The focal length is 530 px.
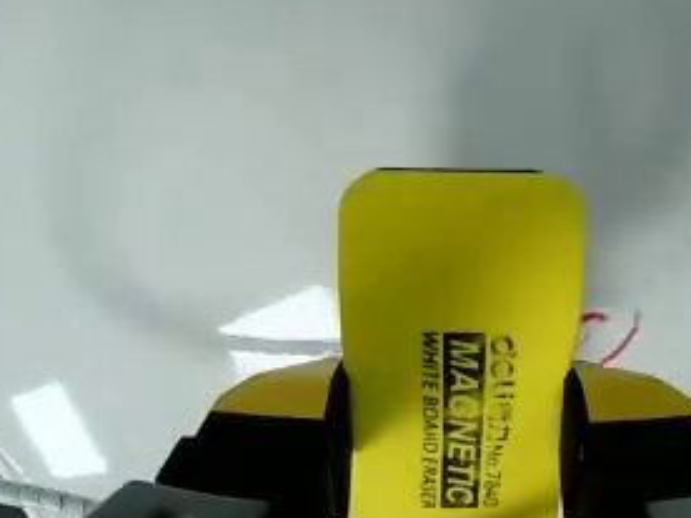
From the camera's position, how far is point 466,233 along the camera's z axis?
0.09 meters

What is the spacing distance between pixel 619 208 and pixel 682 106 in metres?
0.04

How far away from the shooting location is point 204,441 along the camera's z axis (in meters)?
0.08

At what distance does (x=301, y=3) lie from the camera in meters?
0.17

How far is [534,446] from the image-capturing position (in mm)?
94

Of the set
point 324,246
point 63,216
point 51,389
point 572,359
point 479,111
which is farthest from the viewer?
point 51,389

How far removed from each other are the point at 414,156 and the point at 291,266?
60 millimetres

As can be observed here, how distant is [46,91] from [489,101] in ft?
0.62

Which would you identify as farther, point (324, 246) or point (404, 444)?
point (324, 246)

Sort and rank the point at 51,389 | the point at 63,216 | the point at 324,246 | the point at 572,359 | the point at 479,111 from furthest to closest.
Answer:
the point at 51,389 → the point at 63,216 → the point at 324,246 → the point at 479,111 → the point at 572,359

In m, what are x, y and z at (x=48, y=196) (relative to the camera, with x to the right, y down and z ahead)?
(-0.136, -0.020, 0.213)

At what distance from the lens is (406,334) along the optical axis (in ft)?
0.32

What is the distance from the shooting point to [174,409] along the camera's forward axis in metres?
0.22

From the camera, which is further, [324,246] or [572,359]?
[324,246]

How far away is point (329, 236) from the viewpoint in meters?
0.19

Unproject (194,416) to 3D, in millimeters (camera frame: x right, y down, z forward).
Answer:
(-68, 71, 220)

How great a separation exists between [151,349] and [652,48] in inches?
9.04

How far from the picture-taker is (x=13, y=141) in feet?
0.70

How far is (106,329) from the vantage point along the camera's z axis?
0.722 feet

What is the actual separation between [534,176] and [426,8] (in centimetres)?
9.9

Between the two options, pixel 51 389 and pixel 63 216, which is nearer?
pixel 63 216

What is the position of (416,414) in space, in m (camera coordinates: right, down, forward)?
(0.012, 0.030, 0.098)

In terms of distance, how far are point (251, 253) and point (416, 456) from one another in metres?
0.12
